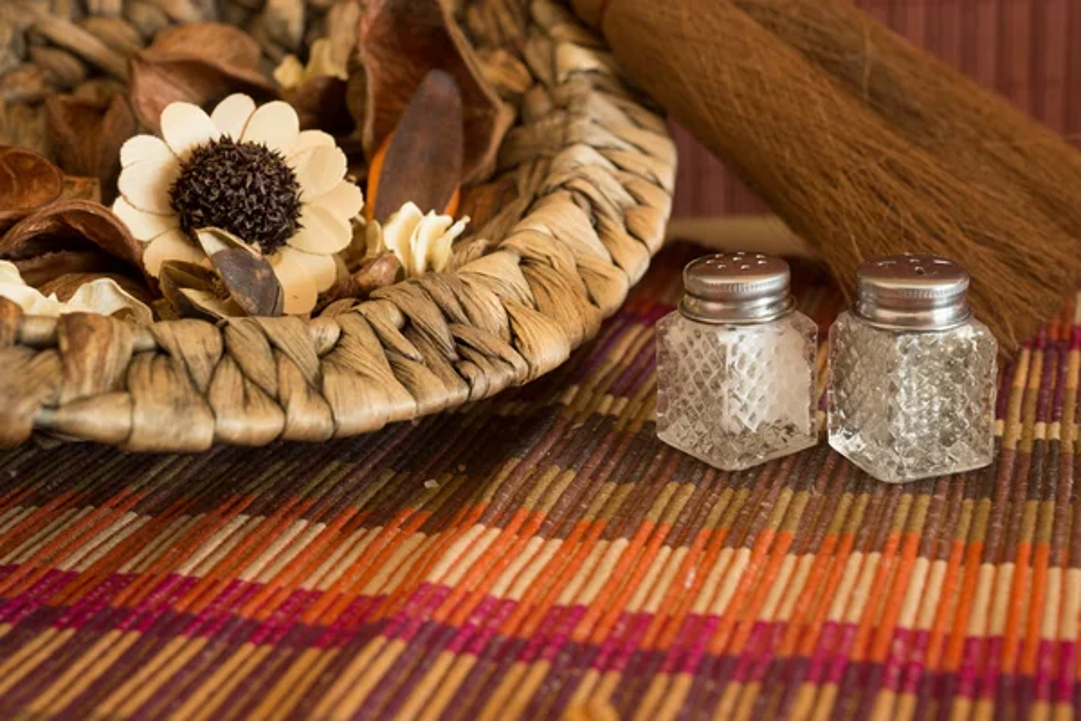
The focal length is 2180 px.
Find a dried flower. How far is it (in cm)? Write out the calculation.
Position in the image: (242, 191)
Opposite edges: (121, 155), (348, 224)
Apparent size = sqrt((348 - 121)**2 + (224 - 155)**2) = 237 px
Physical size ~ 5.9 cm
Depth = focal length * physical size / apparent size = 2180 * 5.9 / 237 = 54.3 cm
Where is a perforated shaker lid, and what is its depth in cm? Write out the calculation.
Position in the image: (912, 292)
Opposite edges: (856, 289), (966, 296)
Apparent size = sqrt((966 - 856)**2 + (296 - 289)**2) = 110 px
Physical size ~ 2.5 cm
Depth = focal length * physical size / apparent size = 2180 * 2.5 / 110 = 49.5 cm
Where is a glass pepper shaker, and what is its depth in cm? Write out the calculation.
Position in the image: (912, 374)
Opposite edges: (907, 256), (916, 478)
Apparent size = sqrt((916 - 907)**2 + (478 - 256)**2) = 222 px
Physical size ~ 5.1 cm
Depth = focal length * physical size / apparent size = 2180 * 5.1 / 222 = 50.1 cm
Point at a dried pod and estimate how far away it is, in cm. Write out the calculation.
Position in the image: (420, 154)
Opposite edges: (381, 222), (449, 74)
Apparent size = sqrt((449 - 381)**2 + (222 - 74)**2) = 163 px
Physical size ~ 4.4 cm
Depth = focal length * physical size / apparent size = 2180 * 4.4 / 163 = 58.8 cm
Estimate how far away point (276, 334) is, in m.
0.477
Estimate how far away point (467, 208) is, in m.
0.603
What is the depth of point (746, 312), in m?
0.507
